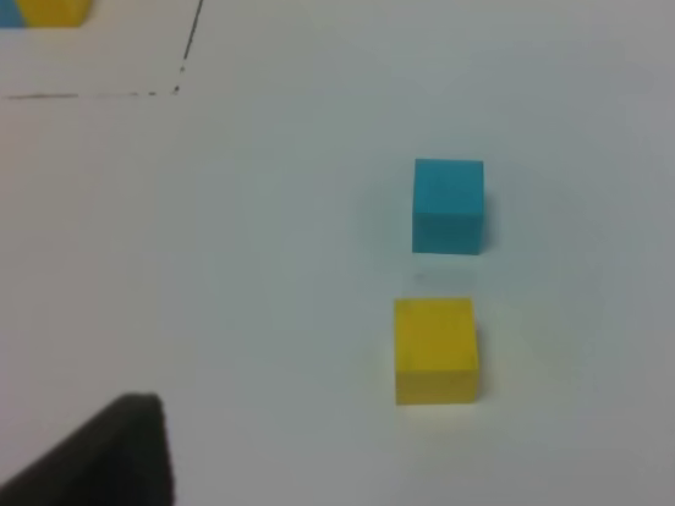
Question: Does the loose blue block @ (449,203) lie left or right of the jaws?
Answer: My answer: right.

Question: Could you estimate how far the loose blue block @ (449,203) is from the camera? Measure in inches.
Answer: Estimated at 16.1 inches.

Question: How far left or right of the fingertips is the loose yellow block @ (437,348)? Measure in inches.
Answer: Looks like 0.8 inches right.

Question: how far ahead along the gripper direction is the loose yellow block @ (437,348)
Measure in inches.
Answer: 8.3 inches more.

